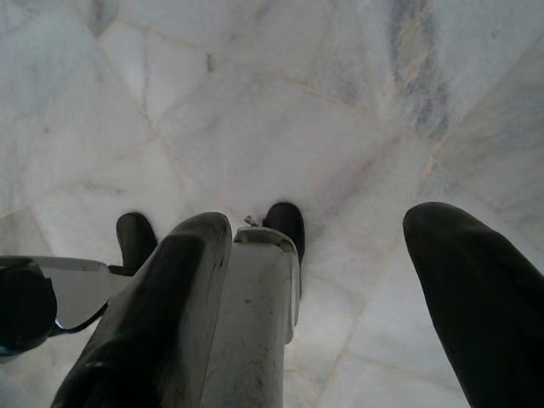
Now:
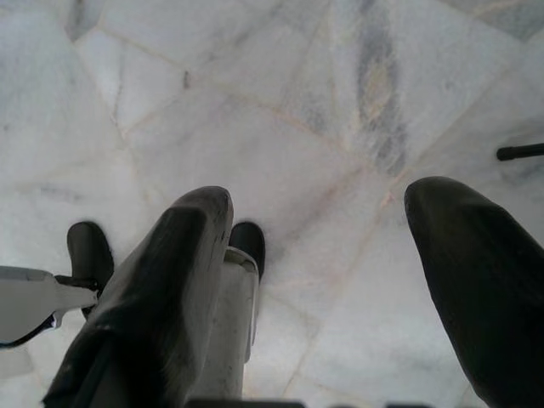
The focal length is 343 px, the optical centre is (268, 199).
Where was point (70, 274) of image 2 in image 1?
[121, 263]
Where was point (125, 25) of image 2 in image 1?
[144, 14]
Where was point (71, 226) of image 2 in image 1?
[119, 218]
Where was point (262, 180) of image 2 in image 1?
[295, 159]
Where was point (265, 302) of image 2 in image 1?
[308, 281]
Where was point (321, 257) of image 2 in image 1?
[363, 233]
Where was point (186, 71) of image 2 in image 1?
[209, 54]
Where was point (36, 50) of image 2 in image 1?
[64, 51]
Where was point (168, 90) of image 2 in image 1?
[193, 75]
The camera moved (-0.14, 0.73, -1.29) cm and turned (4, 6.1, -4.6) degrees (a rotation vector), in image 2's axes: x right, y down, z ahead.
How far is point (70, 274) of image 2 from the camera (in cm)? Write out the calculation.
Match in image 1: (121, 263)
Lens distortion: small
With the camera's turn undone = (121, 263) rotated by (-4, -6.1, 4.6) degrees = (67, 278)
Parallax in y = 278 − 274 = 4 px, too small to triangulate
Depth ≈ 65.7 cm
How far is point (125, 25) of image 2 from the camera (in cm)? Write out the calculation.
Match in image 1: (144, 14)
Lens distortion: small
With the camera's turn undone = (144, 14) rotated by (-4, -6.1, 4.6) degrees = (121, 26)
Parallax in x = 121 − 125 = -4 px, too small to triangulate
Depth ≈ 63.2 cm
